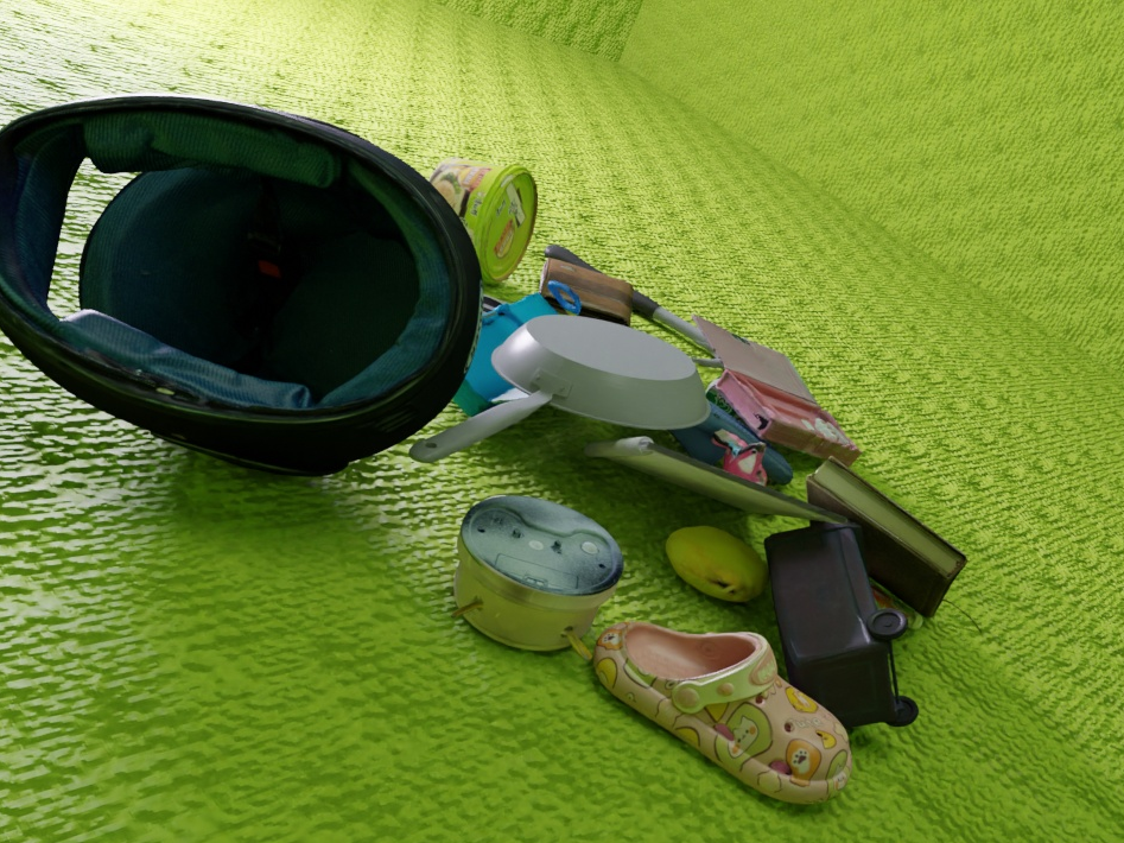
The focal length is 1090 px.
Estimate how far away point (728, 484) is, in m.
0.944
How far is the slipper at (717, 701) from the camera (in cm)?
75.1
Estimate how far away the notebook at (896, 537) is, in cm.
97.9
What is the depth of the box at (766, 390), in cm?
126.0
